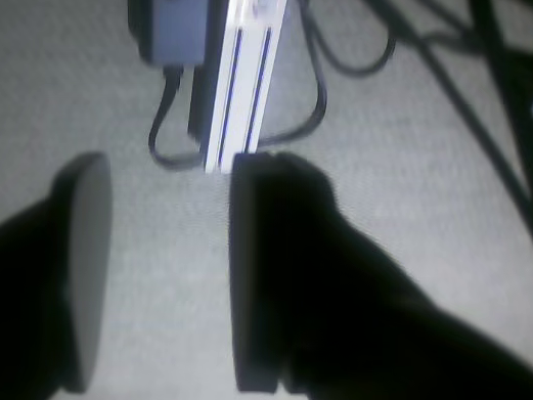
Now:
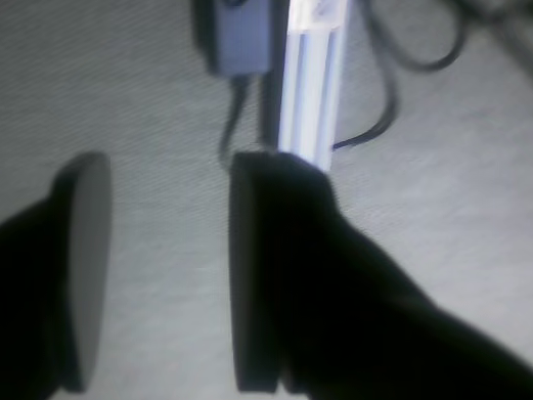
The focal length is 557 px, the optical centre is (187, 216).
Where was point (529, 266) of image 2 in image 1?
[431, 266]
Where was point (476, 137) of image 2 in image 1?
[394, 144]
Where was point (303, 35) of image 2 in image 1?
[240, 30]
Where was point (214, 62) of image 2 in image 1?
[148, 50]
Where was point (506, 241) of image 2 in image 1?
[413, 242]
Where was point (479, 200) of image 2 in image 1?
[392, 202]
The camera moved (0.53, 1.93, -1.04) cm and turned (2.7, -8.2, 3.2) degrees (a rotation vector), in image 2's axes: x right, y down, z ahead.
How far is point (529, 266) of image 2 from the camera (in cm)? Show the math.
Same point in image 1: (431, 266)
Lens distortion: small
Without the rotation = (431, 266) rotated by (-2.7, 8.2, -3.2) degrees = (538, 280)
Shift in y = 280 - 266 = 14 px
Pixels from centre = 280 - 216 = 64 px
Depth = (focal length × move down - pixels from centre × move ahead) / shift = (557 × 1.93 - 64 × (-1.04)) / 14 = (1075.01 - (-66.56)) / 14 = 1141.57 / 14 = 81.5 cm
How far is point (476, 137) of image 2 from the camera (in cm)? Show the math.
Same point in image 1: (394, 144)
Lens distortion: small
Without the rotation = (394, 144) rotated by (-2.7, 8.2, -3.2) degrees = (485, 152)
Shift in y = 152 - 137 = 15 px
Pixels from centre = 152 - 216 = -64 px
Depth = (focal length × move down - pixels from centre × move ahead) / shift = (557 × 1.93 - (-64) × (-1.04)) / 15 = (1075.01 - 66.56) / 15 = 1008.45 / 15 = 67.2 cm
